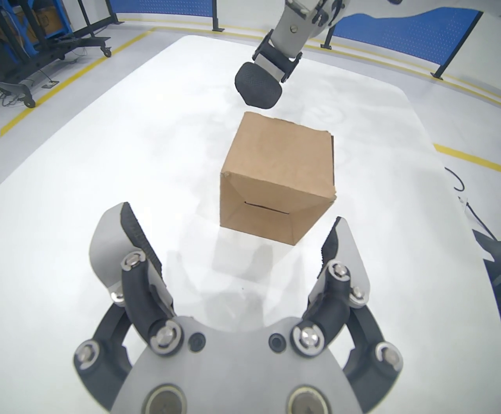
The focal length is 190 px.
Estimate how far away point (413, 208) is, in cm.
23.7
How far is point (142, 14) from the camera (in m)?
2.404
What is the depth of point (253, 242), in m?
0.189
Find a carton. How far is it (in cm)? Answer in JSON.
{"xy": [276, 178], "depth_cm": 13.0}
